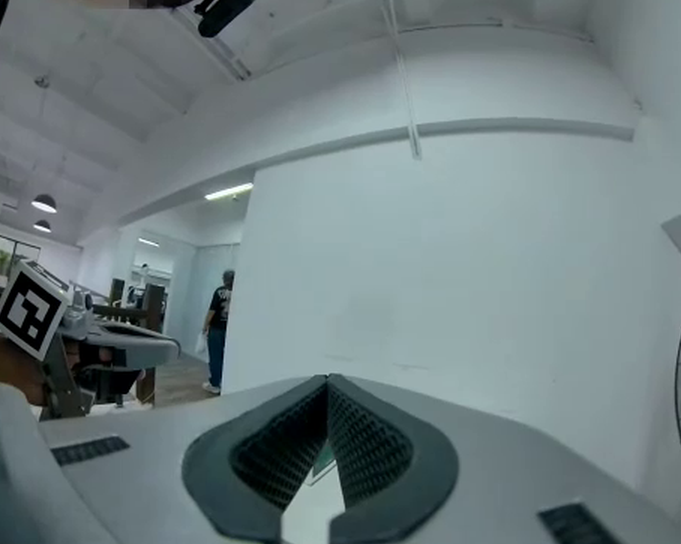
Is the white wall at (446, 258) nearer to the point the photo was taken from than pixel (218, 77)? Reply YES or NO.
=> YES
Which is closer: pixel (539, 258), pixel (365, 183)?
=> Pixel (539, 258)
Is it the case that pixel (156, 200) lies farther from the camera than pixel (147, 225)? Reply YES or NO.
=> NO
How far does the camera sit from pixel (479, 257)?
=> 0.817 m
